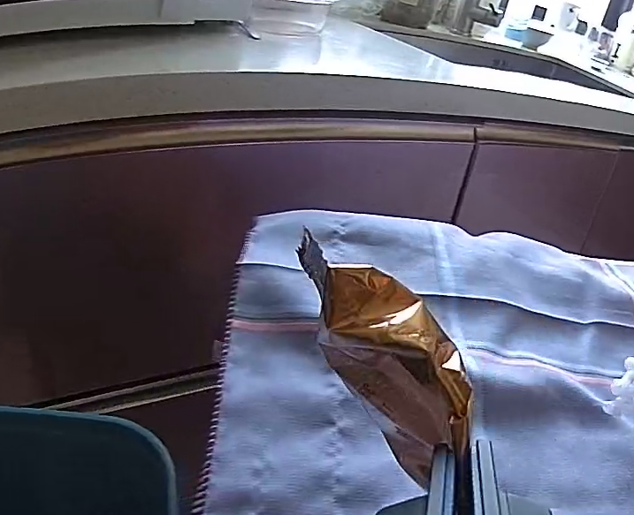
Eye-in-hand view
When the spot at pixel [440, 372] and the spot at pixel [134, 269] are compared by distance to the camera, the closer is the spot at pixel [440, 372].
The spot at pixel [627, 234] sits 95.8 cm from the camera.
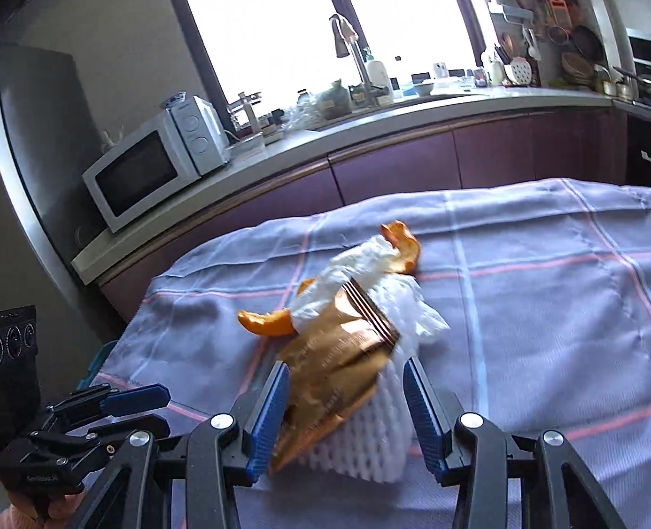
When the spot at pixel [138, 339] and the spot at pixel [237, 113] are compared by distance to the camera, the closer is the spot at pixel [138, 339].
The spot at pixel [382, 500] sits 10.7 cm from the camera.
